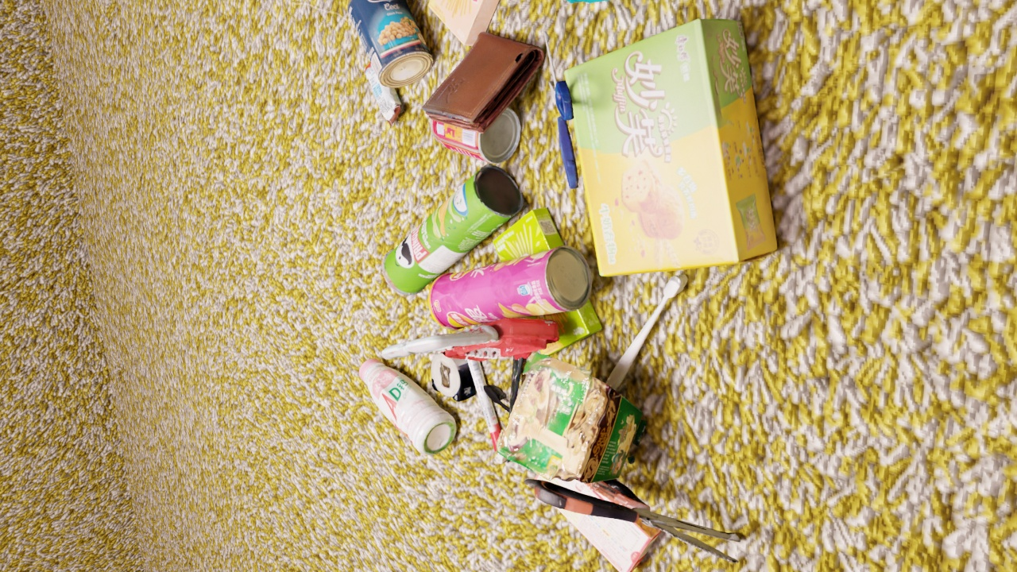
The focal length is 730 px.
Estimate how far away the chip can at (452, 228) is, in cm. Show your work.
Opposite edges: (387, 284), (513, 179)
Real size parallel to the image plane ≈ 20.8 cm
Size in the image = sqrt((513 - 387)^2 + (284 - 179)^2) = 164 px
Distance from the camera = focal length * real size / size in the image = 730 * 20.8 / 164 = 92.6 cm
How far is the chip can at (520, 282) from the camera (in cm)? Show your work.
Opposite edges: (431, 311), (591, 272)
Real size parallel to the image plane ≈ 18.8 cm
Size in the image = sqrt((591 - 431)^2 + (311 - 272)^2) = 165 px
Distance from the camera = focal length * real size / size in the image = 730 * 18.8 / 165 = 83.2 cm
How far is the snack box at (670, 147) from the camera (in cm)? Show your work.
Opposite edges: (652, 37), (688, 269)
Real size parallel to the image plane ≈ 21.7 cm
Size in the image = sqrt((688 - 652)^2 + (269 - 37)^2) = 235 px
Distance from the camera = focal length * real size / size in the image = 730 * 21.7 / 235 = 67.4 cm
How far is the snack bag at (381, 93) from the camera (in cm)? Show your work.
Opposite edges: (370, 63), (397, 120)
Real size parallel to the image plane ≈ 8.6 cm
Size in the image = sqrt((397 - 370)^2 + (120 - 63)^2) = 63 px
Distance from the camera = focal length * real size / size in the image = 730 * 8.6 / 63 = 99.7 cm
